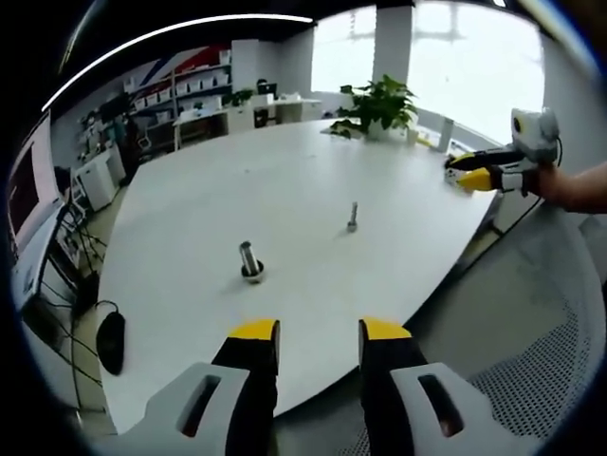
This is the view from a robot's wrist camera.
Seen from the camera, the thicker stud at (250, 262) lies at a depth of 267 mm.
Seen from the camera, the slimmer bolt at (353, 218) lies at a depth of 385 mm.
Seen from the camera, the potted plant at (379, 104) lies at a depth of 752 mm.
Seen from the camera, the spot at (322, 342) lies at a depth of 227 mm.
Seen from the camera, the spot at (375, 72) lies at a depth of 2174 mm.
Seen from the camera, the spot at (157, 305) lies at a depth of 235 mm.
